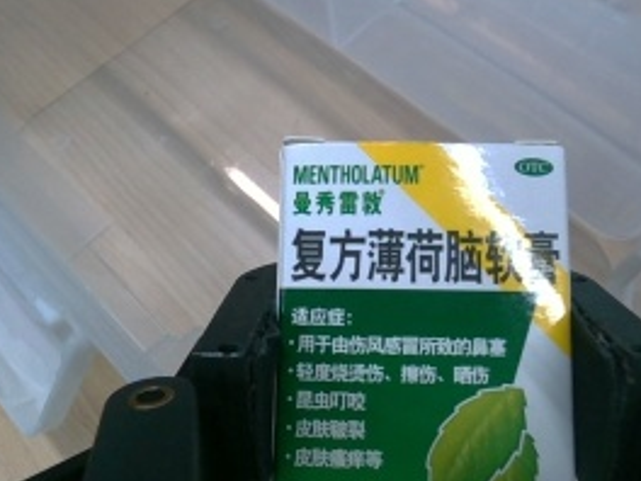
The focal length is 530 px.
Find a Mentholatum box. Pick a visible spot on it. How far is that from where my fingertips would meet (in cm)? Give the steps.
Where the fingertips would meet: pixel (405, 300), depth ≈ 11.2 cm
Mentholatum box: pixel (423, 423), depth ≈ 8.2 cm
Ahead = object depth − fingertip depth = 8.2 − 11.2 = -3.0 cm
Right of the fingertips ≈ 0.1 cm
Down from the fingertips ≈ 1.7 cm
Distance = √(ahead² + right² + down²) = √((-3.0)² + 0.1² + 1.7²) = 3.4 cm
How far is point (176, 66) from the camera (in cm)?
31.5
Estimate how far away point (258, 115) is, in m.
0.298
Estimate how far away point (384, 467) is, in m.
0.081
